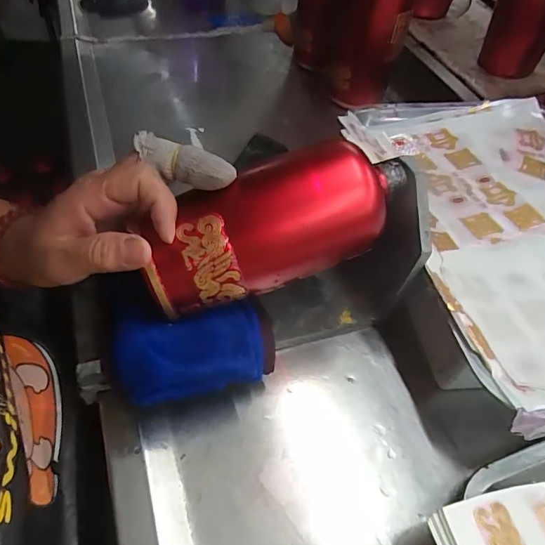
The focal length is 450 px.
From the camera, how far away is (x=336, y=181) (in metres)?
0.296

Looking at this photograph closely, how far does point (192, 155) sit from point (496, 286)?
0.245 meters

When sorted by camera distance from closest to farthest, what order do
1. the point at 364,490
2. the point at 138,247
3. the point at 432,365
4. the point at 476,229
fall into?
the point at 138,247 < the point at 364,490 < the point at 432,365 < the point at 476,229

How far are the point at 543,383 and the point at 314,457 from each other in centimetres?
15.6

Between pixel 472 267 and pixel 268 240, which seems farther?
pixel 472 267

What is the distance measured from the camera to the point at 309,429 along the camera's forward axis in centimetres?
32.5

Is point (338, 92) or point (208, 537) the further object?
point (338, 92)

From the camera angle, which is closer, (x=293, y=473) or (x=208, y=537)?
(x=208, y=537)

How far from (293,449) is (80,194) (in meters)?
0.220

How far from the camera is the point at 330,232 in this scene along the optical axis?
0.302 meters

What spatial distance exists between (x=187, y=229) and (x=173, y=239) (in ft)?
0.038

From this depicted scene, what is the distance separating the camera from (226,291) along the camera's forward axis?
28.4cm

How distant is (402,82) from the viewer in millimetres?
638

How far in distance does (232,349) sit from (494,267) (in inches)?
8.65

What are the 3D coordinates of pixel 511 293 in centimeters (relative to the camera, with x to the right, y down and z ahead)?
(17.8, 1.6, 34.2)

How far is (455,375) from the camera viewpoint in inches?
13.68

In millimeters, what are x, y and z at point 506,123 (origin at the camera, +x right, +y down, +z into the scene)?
(256, -164, 505)

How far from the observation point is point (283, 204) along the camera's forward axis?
287 millimetres

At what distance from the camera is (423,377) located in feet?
1.198

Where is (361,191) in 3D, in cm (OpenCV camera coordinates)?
(5.9, -5.4, 30.2)

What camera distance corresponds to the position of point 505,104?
1.686 ft

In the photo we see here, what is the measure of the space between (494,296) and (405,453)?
0.132 m

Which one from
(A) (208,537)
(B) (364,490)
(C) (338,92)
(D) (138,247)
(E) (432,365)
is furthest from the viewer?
(C) (338,92)
